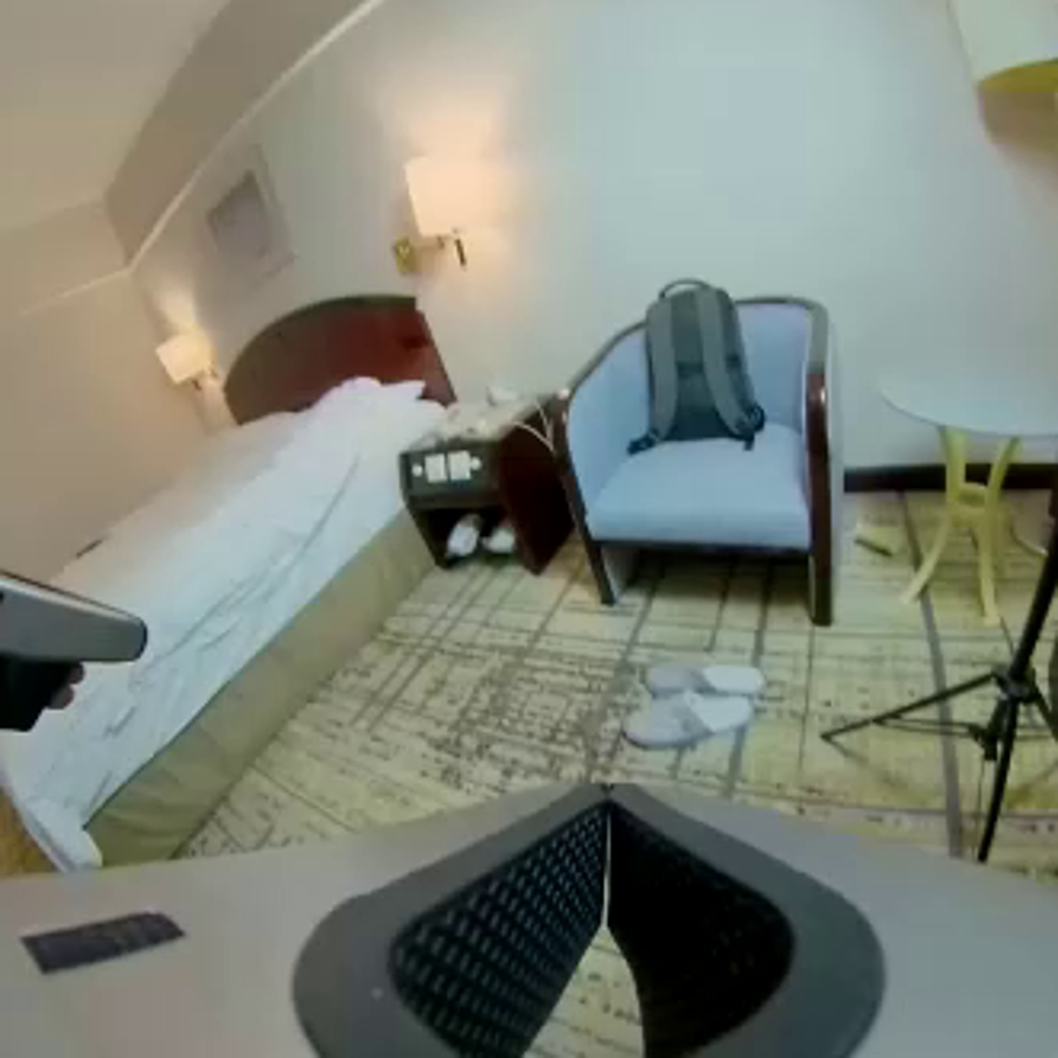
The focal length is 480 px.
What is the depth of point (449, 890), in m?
0.061
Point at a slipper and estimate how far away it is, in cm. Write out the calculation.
Pixel: (669, 723)
Opposite edges: (628, 720), (749, 720)
Size in the image = 749 - 628 = 121 px
Physical size ≈ 27.9 cm
Depth = focal length × physical size / size in the image = 480 × 27.9 / 121 = 110.7 cm
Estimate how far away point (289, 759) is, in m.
1.263
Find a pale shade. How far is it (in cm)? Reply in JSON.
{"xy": [186, 359], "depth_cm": 253.7}
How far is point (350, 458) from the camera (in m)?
1.621
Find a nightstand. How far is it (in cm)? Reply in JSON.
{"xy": [497, 474], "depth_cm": 157.9}
